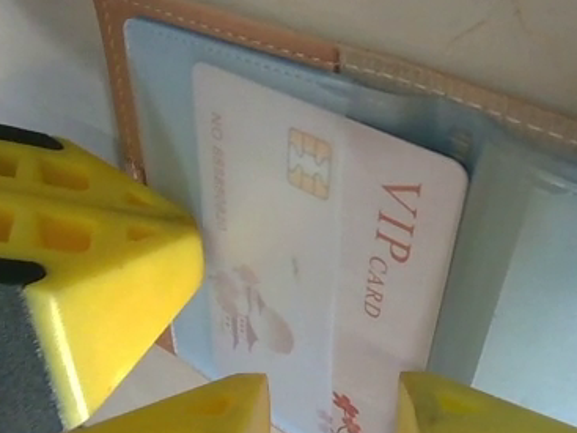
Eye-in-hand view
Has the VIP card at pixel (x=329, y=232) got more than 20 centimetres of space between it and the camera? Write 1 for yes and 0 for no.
0
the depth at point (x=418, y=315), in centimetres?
Estimated at 10.5 centimetres.
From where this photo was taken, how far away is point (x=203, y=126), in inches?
It's roughly 4.6 inches from the lens.
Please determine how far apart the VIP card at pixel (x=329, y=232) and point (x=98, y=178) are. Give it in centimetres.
It's about 5.4 centimetres.
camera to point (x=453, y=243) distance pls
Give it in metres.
The depth is 0.093 metres.
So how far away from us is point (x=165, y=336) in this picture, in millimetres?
The camera is 184 millimetres from point (x=165, y=336).
